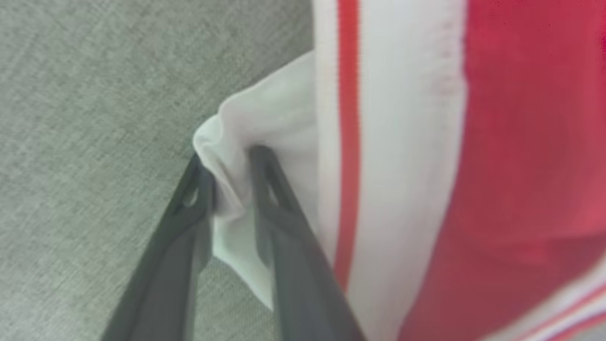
[request] Under 30cm from the camera, the spot at pixel [233, 325]? Write 1 for yes and 0 for no.
[reply] 1
[request] How much farther from the camera is the spot at pixel [91, 319] than the spot at pixel [204, 31] (centimetres)?
[reply] Around 3.9cm
[request] Is it more than 12cm from the camera to the spot at pixel [39, 169]? Write 1 for yes and 0 for no.
[reply] 0
[request] distance from the spot at pixel [39, 169] to the spot at pixel [198, 70] (centimetres)?
[reply] Around 5.3cm
[request] The spot at pixel [16, 28] — depth (centimetres)?
[reply] Around 7.1cm
[request] the depth at the spot at pixel [198, 70] (centimetres)?
[reply] Around 8.0cm
[request] Depth of the spot at pixel [216, 143] from the viewer (centimetres)?
[reply] Around 8.7cm
